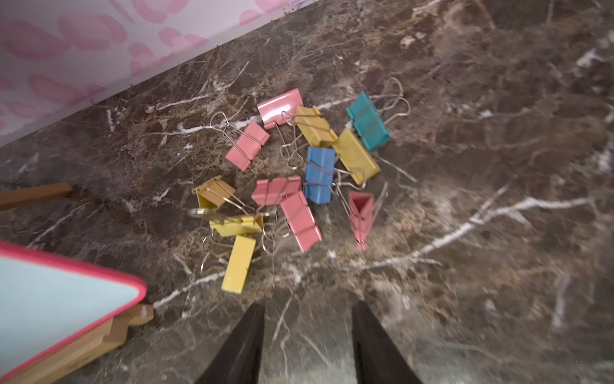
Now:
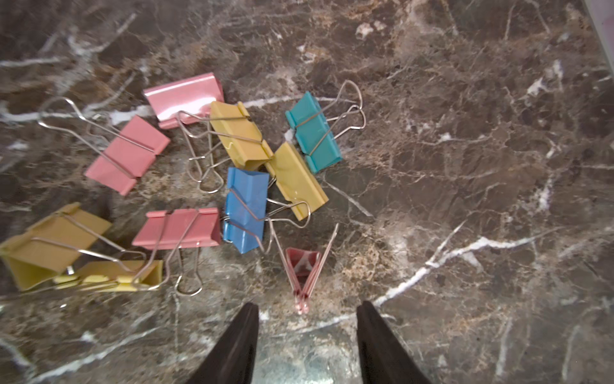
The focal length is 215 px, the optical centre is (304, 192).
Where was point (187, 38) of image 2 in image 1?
[279, 70]
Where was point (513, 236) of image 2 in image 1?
[566, 196]
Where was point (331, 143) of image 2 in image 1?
[382, 127]
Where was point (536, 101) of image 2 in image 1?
[589, 71]
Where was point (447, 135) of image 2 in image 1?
[487, 112]
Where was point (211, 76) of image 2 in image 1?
[296, 90]
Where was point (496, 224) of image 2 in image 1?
[545, 186]
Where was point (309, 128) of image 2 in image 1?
[364, 117]
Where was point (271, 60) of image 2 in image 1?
[335, 75]
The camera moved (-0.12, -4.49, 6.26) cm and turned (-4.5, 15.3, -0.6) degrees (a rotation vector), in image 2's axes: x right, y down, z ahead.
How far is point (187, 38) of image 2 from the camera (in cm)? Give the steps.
Same point in image 1: (279, 70)
Lens distortion: small, but non-square pixels can throw off triangulation
Depth by eye ≈ 17.9 cm
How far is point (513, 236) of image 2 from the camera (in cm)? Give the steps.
Same point in image 1: (566, 196)
Lens distortion: small
Without the rotation = (566, 196) rotated by (4.5, -15.3, 0.6) degrees = (457, 182)
Parallax in x = 457 - 513 = -56 px
Pixels from centre = 457 - 304 = 153 px
Depth = (focal length * move right - pixels from centre * move ahead) / parallax = (215 * (-0.12) - 153 * 6.26) / (-56) = (-25.8 - 957.78) / (-56) = -983.58 / (-56) = 17.6 cm
